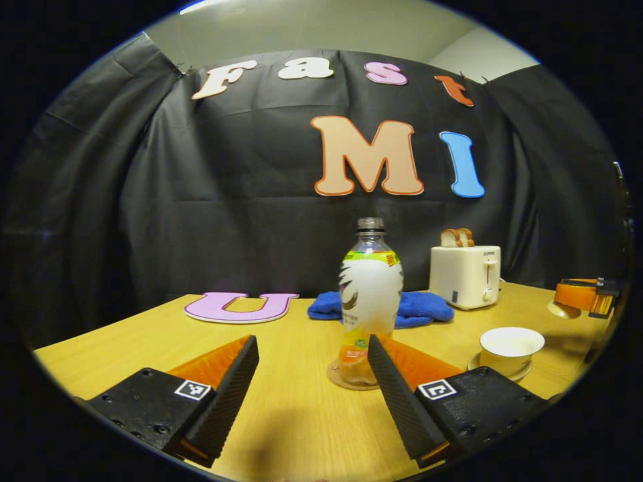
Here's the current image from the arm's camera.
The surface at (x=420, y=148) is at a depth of 649 mm.
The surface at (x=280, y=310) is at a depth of 481 mm.
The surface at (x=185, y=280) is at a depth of 614 mm.
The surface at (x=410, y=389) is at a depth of 67 mm.
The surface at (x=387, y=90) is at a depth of 642 mm.
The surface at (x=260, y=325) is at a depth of 397 mm.
